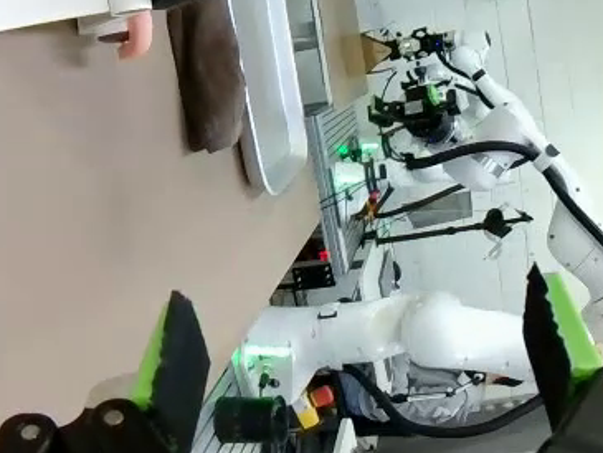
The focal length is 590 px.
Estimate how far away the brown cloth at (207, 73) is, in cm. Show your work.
Physical size ~ 6.8 cm
Edge pixels: (179, 78), (240, 68)
Apparent size = sqrt((240 - 179)**2 + (78 - 68)**2) = 62 px
Depth = focal length * physical size / apparent size = 590 * 6.8 / 62 = 64.7 cm
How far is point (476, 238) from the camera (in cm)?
416.5
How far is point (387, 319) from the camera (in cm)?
102.9
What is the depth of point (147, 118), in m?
0.52
